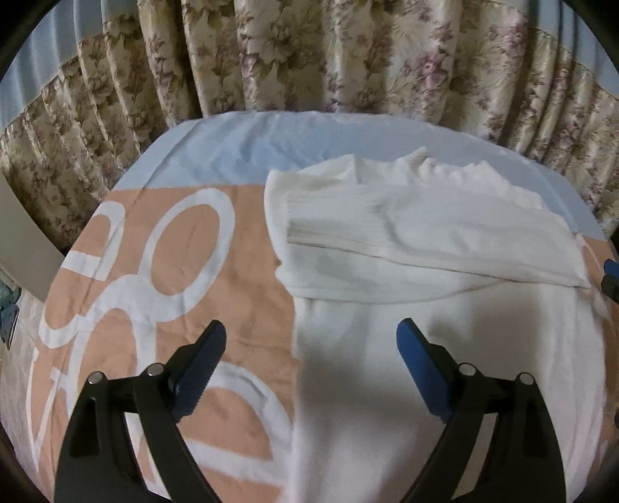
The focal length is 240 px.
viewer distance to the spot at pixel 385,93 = 54 centimetres.
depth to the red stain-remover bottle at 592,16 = Can't see any red stain-remover bottle.
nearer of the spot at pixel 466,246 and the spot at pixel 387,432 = The spot at pixel 387,432.
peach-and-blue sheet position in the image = 194,271
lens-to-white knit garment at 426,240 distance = 19 centimetres.
